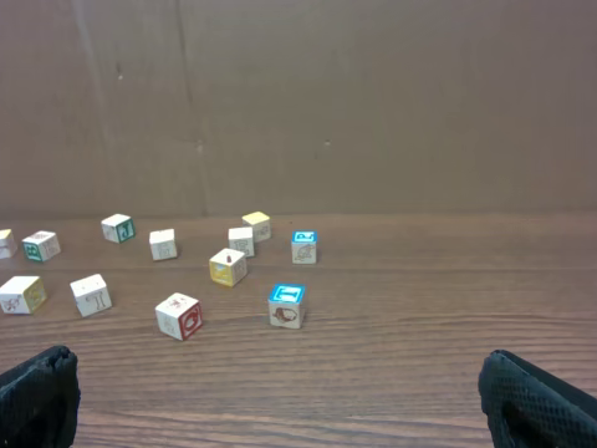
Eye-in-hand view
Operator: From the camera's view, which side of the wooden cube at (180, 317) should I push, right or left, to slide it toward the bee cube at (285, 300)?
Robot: Left
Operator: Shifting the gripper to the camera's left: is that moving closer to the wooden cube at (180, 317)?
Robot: Yes
